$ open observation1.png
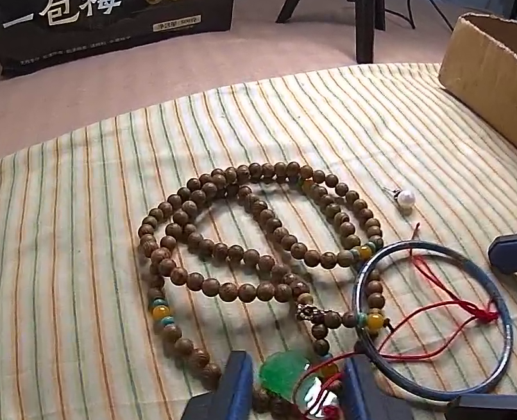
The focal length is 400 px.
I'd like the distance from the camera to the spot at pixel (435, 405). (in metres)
0.113
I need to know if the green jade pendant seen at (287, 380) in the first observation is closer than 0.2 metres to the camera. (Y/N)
Y
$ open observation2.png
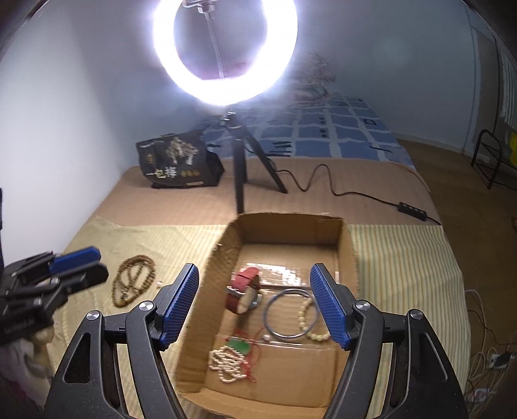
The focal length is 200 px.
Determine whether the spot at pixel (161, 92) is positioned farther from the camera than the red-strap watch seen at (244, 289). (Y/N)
Y
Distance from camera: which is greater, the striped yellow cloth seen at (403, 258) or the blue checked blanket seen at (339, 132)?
blue checked blanket
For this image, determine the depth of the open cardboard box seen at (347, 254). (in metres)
0.233
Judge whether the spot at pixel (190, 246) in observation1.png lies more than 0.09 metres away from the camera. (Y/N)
Y
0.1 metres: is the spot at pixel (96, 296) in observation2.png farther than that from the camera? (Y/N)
Y
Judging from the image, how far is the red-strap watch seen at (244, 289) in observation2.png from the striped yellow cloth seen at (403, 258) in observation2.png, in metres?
0.251
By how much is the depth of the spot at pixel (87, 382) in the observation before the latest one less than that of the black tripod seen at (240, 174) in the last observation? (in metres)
0.241
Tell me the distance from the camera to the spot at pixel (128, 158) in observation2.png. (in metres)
0.658
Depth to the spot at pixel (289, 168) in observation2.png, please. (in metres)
0.491
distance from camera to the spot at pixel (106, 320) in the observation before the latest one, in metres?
0.135
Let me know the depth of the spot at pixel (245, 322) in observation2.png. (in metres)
0.232
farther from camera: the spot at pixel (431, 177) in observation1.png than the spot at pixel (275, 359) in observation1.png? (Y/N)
Y
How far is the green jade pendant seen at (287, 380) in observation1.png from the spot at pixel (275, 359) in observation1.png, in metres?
0.009
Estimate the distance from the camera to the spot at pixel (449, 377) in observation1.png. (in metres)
0.119
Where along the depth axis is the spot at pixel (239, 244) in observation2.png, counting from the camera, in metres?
0.315
